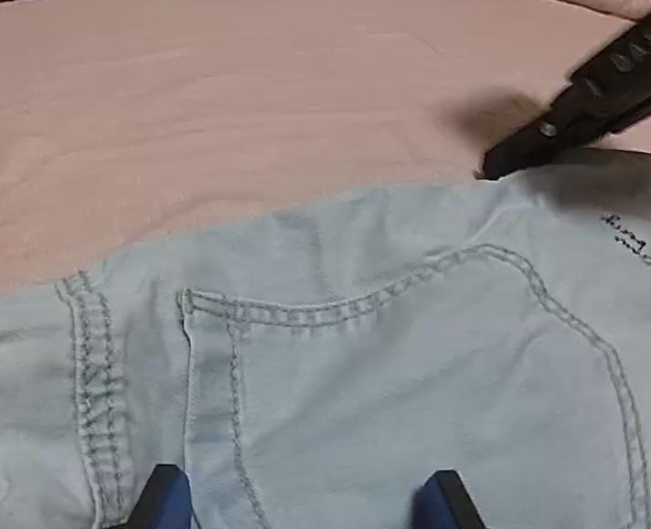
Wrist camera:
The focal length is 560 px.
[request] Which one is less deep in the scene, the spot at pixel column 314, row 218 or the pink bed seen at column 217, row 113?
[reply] The nearer one is the spot at pixel column 314, row 218.
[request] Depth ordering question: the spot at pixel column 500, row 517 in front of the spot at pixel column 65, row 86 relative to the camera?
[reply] Yes
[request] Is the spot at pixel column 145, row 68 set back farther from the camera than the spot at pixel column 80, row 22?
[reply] No
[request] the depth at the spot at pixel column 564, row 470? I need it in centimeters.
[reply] That's 12.0 centimetres.
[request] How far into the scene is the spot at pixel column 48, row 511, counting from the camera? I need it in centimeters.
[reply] Maybe 9.5 centimetres.
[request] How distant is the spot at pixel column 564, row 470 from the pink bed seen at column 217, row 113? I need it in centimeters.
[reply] The distance is about 20.3 centimetres.
